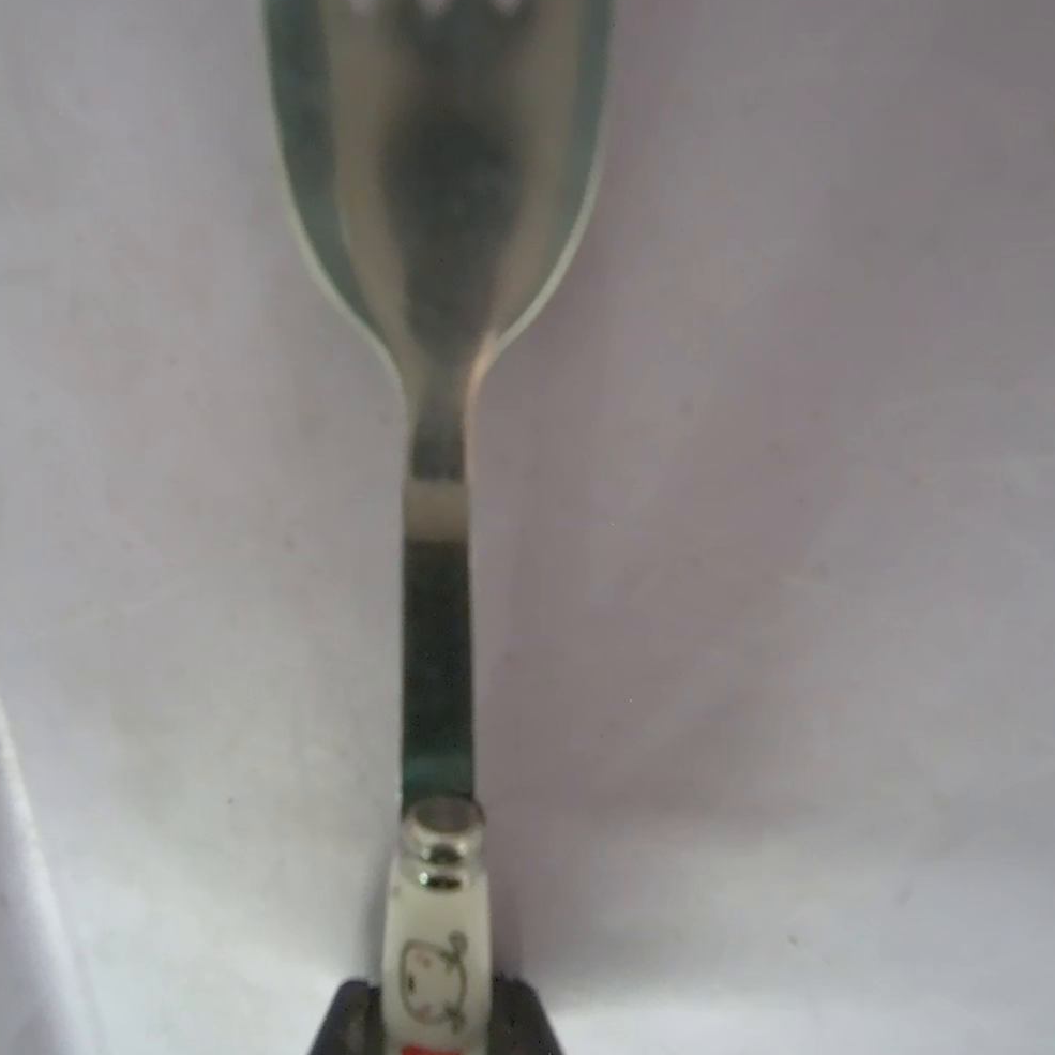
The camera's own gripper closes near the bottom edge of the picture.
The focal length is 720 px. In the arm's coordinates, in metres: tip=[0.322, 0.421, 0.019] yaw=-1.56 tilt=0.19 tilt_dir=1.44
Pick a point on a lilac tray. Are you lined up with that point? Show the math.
Lilac tray: pixel (985, 616)
Going straight down, the gripper lands at: (439, 1006)
Offset right in the image ≈ 0.051 m
Offset up in the image ≈ 0.056 m
Image right, in the arm's axes = (cos(yaw), sin(yaw)) = (cos(-1.56), sin(-1.56)) = (0.011, -1.000)
Image up, in the arm's axes = (-sin(yaw), cos(yaw)) = (1.000, 0.011)
Move = offset right × image right + offset up × image up = 0.051 × (0.011, -1.000) + 0.056 × (1.000, 0.011) = (0.057, -0.050) m
New position = tip + move = (0.322, 0.421) + (0.057, -0.050) = (0.379, 0.371) m
Distance to move = √(0.057² + (-0.050)²) = 0.076 m
Lined up (within 0.02 m)? 0.076 ≥ 0.02, so no
